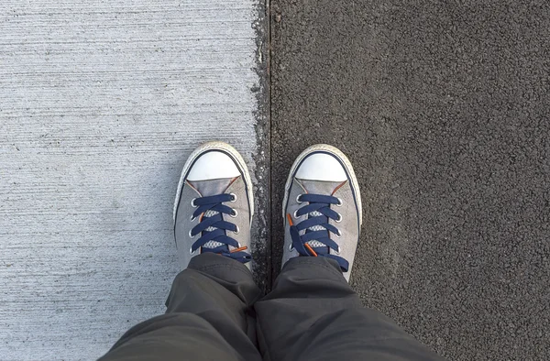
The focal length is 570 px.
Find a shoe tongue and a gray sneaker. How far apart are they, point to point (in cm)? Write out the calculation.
Shoe tongue: at (209, 191), depth ~ 81.5 cm
Gray sneaker: at (323, 208), depth ~ 81.3 cm
Difference across the image ~ 16.5 cm
Depth difference = 81.5 - 81.3 = 0.2 cm
Straight-line distance = sqrt(difference across the image**2 + depth difference**2) = sqrt(16.5**2 + 0.2**2) = 16.5 cm
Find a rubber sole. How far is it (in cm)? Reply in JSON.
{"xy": [226, 150], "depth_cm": 79.3}
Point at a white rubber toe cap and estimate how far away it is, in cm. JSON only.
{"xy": [213, 167], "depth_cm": 79.7}
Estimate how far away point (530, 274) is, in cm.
80.7
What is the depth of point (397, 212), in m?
0.805
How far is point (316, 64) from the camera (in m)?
0.795
